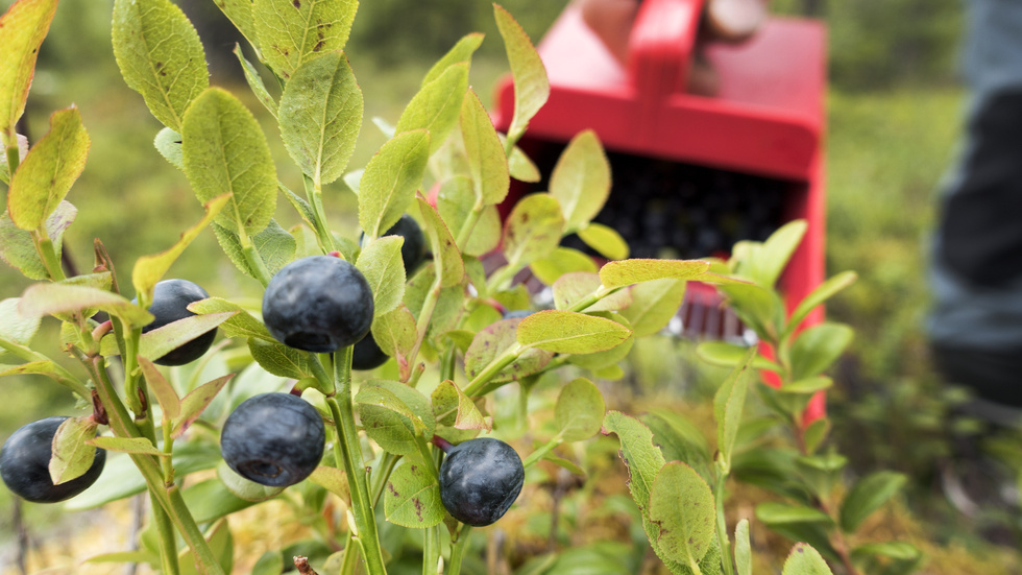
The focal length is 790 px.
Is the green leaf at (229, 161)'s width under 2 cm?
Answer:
Yes
